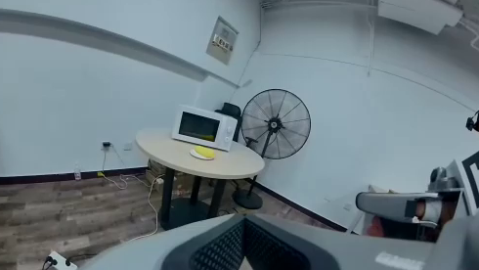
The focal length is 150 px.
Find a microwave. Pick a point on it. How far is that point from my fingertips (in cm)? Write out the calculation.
Where the fingertips would meet: at (251, 211), depth ≈ 11.0 cm
Microwave: at (210, 129), depth ≈ 105.0 cm
Forward = object depth − fingertip depth = 105.0 − 11.0 = 94.0 cm
Right of the fingertips ≈ -22.7 cm
Down from the fingertips ≈ -15.6 cm
Distance = √(forward² + right² + down²) = √(94.0² + (-22.7)² + (-15.6)²) = 98.0 cm
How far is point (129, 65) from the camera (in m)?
1.188
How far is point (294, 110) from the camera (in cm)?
152.9
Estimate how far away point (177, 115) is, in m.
0.973
